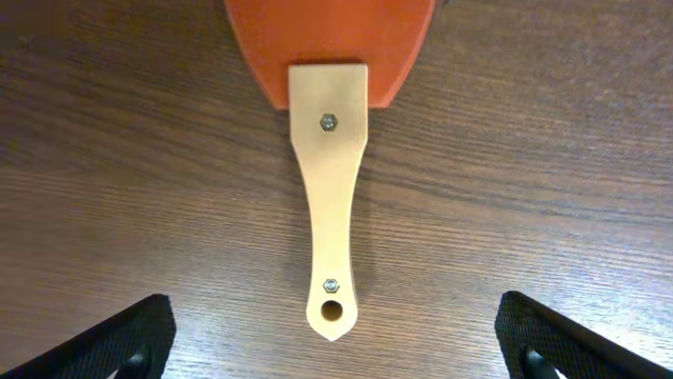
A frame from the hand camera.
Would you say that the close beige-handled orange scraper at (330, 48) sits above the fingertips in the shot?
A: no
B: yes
B
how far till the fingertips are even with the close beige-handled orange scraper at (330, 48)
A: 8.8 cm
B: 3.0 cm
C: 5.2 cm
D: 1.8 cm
A
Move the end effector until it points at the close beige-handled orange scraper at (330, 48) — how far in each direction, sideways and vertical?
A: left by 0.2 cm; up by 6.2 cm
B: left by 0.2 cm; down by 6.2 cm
A
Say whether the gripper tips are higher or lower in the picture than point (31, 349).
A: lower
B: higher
B
